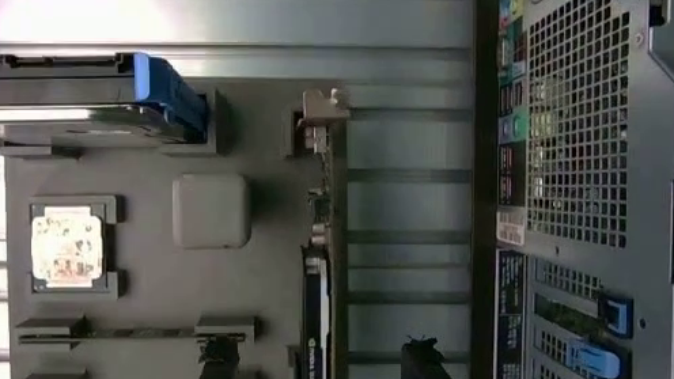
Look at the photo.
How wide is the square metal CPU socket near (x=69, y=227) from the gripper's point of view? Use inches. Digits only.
1.9

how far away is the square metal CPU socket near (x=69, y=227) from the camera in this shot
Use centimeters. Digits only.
32.5

